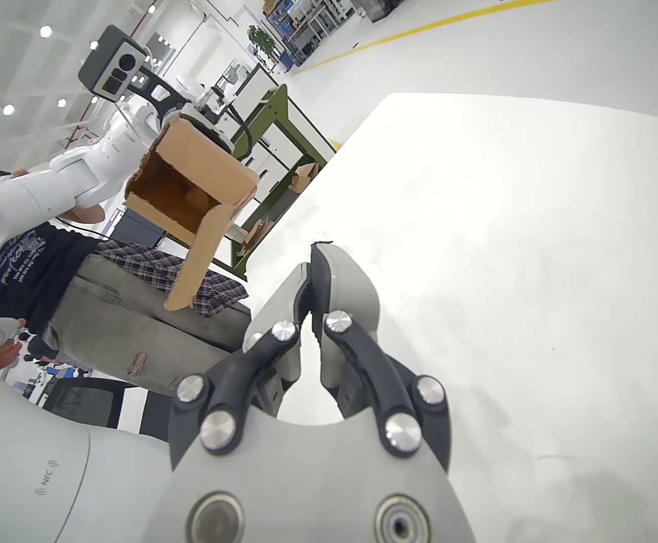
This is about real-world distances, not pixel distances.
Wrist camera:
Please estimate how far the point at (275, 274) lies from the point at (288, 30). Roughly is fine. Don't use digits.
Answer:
five thousand two hundred eighty-five millimetres
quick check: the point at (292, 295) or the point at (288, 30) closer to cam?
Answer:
the point at (292, 295)
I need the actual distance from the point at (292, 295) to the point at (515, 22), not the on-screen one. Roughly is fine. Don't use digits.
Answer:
one thousand nine hundred seventy millimetres
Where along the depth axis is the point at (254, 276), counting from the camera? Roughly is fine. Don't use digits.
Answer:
six hundred forty-one millimetres
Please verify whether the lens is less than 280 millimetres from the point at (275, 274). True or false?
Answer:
false
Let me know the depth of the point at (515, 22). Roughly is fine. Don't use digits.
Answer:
one thousand one hundred forty millimetres
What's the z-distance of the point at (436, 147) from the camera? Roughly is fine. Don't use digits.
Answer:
three hundred eighty-one millimetres
